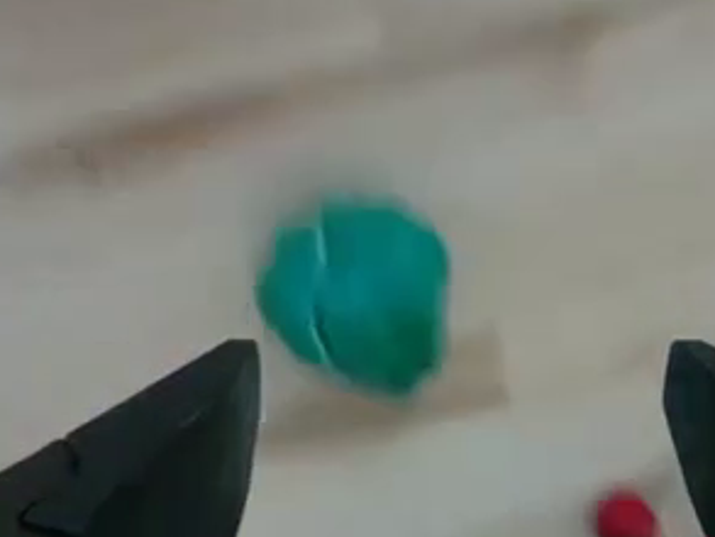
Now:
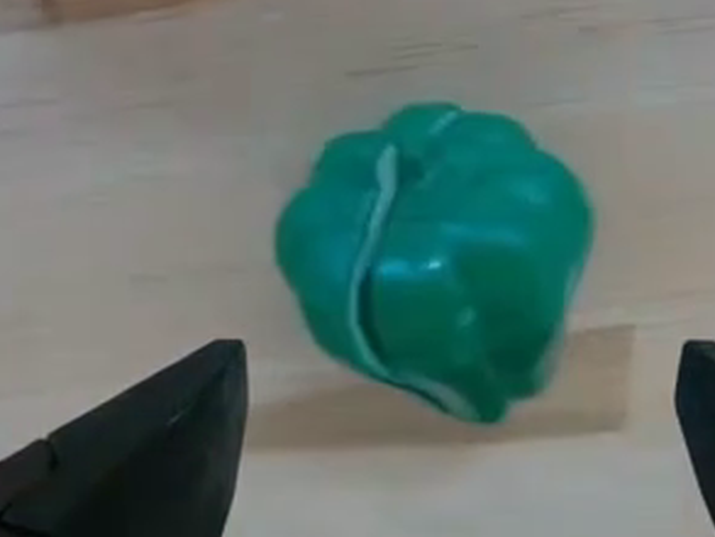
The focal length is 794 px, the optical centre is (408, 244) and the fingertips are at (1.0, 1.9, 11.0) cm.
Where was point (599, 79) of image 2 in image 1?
[438, 170]
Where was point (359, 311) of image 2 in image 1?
[318, 333]
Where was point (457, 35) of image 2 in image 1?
[346, 158]
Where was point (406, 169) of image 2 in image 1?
[331, 246]
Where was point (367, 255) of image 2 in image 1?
[316, 299]
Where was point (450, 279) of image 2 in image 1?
[372, 308]
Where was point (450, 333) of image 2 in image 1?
[372, 337]
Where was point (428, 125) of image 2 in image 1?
[337, 216]
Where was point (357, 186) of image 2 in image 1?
[303, 260]
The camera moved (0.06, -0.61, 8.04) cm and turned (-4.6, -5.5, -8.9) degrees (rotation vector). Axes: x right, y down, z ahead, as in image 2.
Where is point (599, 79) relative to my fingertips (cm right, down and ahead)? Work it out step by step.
Match in image 1: (438, 170)
Lens distortion: small
Corrected for the turn = (438, 170) rotated by (4.6, 5.5, 8.9) degrees = (532, 116)
Disparity in x = 532 - 599 = -67 px
Pixels from centre = 532 - 408 = 124 px
Depth = (focal length * move right - pixels from centre * move ahead) / disparity = (794 * 0.06 - 124 * 8.04) / (-67) = (47.64 - 996.96) / (-67) = -949.32 / (-67) = 14.2 cm
Right of the camera = (x - centre x) * depth / focal length = (599 - 408) * 14.2 / 794 = 3.4 cm
Down from the camera = (y - centre y) * depth / focal length = (79 - 244) * 14.2 / 794 = -3.0 cm
Offset = (right, down, depth) - fingertips = (3.4, -3.0, 14.2) - (1.0, 1.9, 11.0) = (2.4, -4.9, 3.2) cm
Would closing now pinch that exact spot? no
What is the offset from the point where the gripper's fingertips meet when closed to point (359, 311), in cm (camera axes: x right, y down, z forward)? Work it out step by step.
Match in image 1: (318, 333)
Lens distortion: small
Corrected for the turn = (318, 333) rotated by (4.6, 5.5, 8.9) degrees = (387, 260)
Disparity in y = 260 - 311 = -51 px
Pixels from centre = 260 - 244 = 16 px
Depth = (focal length * move down - pixels from centre * move ahead) / disparity = (794 * (-0.61) - 16 * 8.04) / (-51) = (-484.34 - 128.64) / (-51) = -612.98 / (-51) = 12.0 cm
Right of the camera = (x - centre x) * depth / focal length = (359 - 408) * 12.0 / 794 = -0.7 cm
Down from the camera = (y - centre y) * depth / focal length = (311 - 244) * 12.0 / 794 = 1.0 cm
Offset = (right, down, depth) - fingertips = (-0.7, 1.0, 12.0) - (1.0, 1.9, 11.0) = (-1.7, -0.9, 1.0) cm
Would closing now pinch that exact spot? maybe
